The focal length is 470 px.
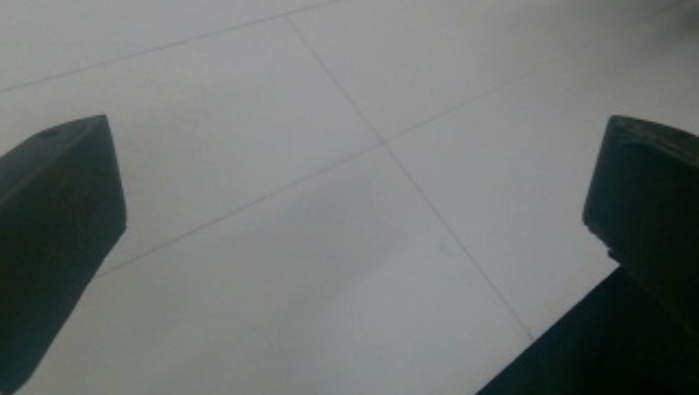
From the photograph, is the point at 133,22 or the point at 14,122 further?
the point at 133,22

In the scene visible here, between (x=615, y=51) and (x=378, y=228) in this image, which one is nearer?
(x=378, y=228)

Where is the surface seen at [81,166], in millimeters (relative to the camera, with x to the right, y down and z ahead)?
(-42, -5, 72)

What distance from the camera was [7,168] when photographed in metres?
0.06

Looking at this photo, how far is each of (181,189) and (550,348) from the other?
0.544 feet

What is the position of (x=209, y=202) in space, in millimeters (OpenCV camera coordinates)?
(-57, 2, 189)

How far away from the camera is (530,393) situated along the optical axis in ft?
0.62

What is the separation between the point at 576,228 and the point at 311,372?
14.8cm

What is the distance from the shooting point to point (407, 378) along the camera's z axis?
18.0 centimetres

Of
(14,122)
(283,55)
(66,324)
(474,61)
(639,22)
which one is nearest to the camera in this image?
(66,324)

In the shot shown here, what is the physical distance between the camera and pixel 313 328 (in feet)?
0.58

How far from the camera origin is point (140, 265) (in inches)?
6.71

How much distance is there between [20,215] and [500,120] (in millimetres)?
239

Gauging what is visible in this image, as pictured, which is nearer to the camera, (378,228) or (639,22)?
(378,228)

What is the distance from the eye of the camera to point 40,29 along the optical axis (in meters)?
0.20

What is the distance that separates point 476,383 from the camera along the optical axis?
0.613 feet

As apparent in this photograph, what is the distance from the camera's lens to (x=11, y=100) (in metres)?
0.19

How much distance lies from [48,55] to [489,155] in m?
0.21

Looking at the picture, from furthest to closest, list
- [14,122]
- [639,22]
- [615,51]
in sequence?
[639,22]
[615,51]
[14,122]

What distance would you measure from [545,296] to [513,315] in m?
0.02

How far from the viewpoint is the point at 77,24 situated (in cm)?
21.2

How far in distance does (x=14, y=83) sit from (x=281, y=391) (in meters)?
0.17

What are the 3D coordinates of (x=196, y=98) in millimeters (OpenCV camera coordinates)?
(-70, -45, 211)
